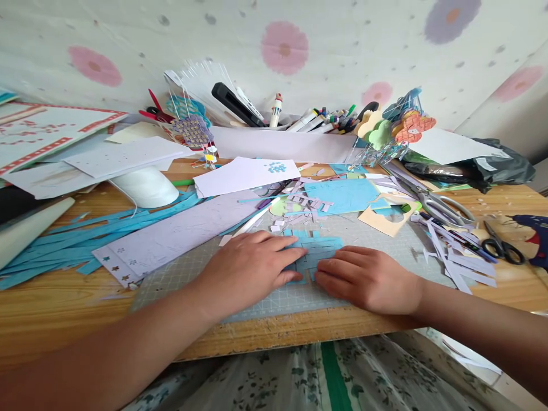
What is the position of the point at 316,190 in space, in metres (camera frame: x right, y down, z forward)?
(0.089, -0.042, 0.354)

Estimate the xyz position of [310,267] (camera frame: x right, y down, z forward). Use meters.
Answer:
(0.052, 0.116, 0.248)

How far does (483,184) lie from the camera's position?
12.33 inches

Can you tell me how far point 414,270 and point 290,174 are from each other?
0.319 m

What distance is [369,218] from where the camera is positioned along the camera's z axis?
30.1 cm

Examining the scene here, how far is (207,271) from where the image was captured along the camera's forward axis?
0.200m

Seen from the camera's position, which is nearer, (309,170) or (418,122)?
(418,122)

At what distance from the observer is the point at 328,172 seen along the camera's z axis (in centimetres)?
41.7

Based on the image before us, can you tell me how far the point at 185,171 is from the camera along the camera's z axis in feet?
1.441

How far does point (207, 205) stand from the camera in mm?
328

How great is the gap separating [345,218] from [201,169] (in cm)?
34.4

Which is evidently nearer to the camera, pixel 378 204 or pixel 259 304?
pixel 259 304

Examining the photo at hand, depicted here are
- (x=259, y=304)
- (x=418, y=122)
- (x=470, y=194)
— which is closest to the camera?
(x=259, y=304)

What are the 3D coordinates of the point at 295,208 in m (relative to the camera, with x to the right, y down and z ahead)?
(0.042, 0.007, 0.329)

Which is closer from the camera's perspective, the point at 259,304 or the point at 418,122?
the point at 259,304

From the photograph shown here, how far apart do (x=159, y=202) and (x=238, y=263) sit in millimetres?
215

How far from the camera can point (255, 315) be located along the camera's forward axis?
8.45 inches

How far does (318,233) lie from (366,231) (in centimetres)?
8.4

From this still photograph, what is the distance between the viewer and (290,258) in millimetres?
214

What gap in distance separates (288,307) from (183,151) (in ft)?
1.029

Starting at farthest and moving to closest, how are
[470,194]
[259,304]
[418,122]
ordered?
[470,194] > [418,122] > [259,304]

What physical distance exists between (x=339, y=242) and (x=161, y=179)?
0.309 meters

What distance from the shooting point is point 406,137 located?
301 millimetres
